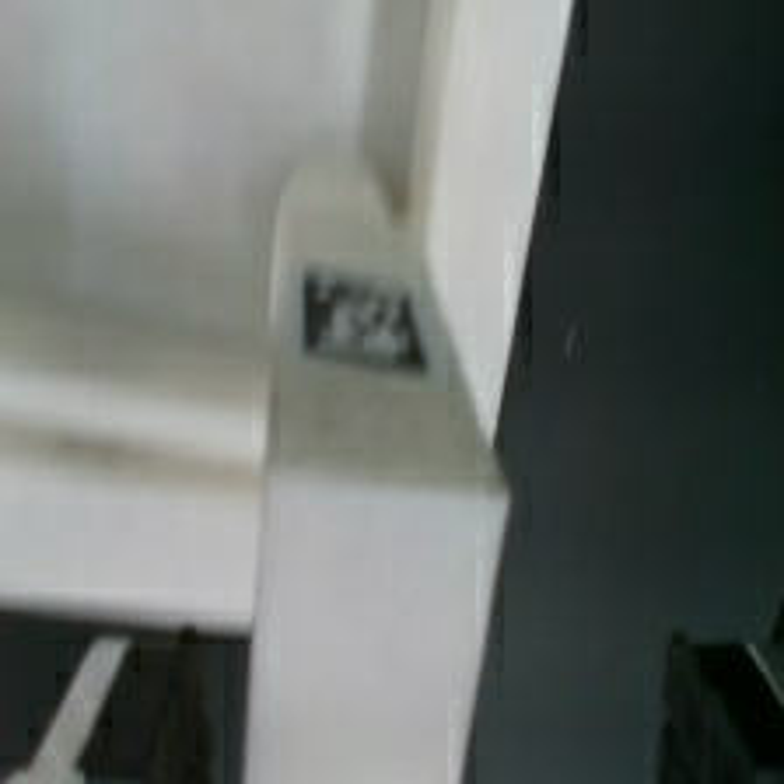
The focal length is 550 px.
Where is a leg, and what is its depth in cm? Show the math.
Position in the image: (369, 456)
Edge pixels: (268, 470), (502, 483)
Apparent size = sqrt((502 - 268)**2 + (483 - 470)**2) = 234 px
Actual size ~ 3.0 cm
Depth = focal length * actual size / apparent size = 550 * 3.0 / 234 = 7.1 cm
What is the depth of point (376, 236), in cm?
12.0
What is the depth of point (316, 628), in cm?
7.2
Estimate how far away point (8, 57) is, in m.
0.13
